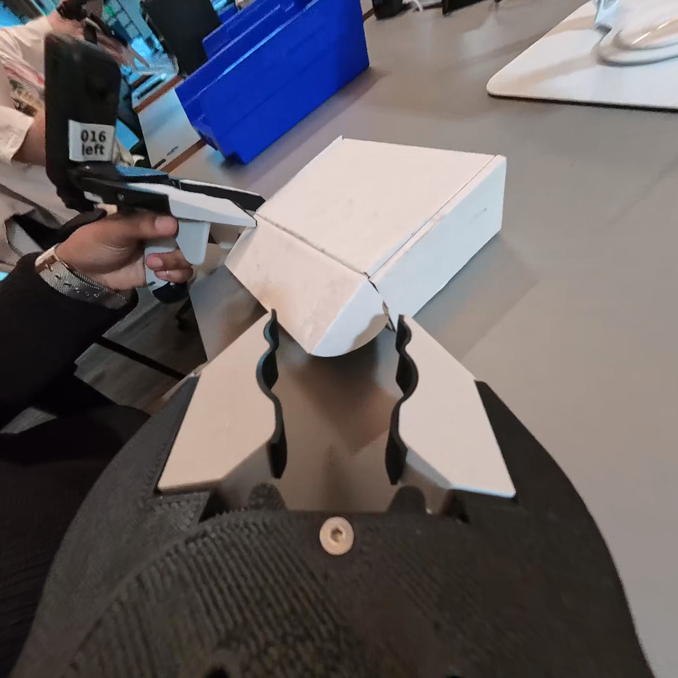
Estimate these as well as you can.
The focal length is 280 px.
How far is point <29, 626> from where the picture was taken?
About 15.0 cm.
Which is closest to the camera between point <37, 374> and point <652, 52>?
Point <652, 52>, I think.
Find the distance between point <164, 363> and the camera.
It's about 148.5 cm away.
Can you estimate how far point <164, 363> is from point <29, 626>?
Best guess: 153.0 cm.
Estimate how far from the lens point <182, 342> is.
It's 151.7 cm away.
Tell me if point <43, 15> is farther away than point <588, 237>.
Yes.
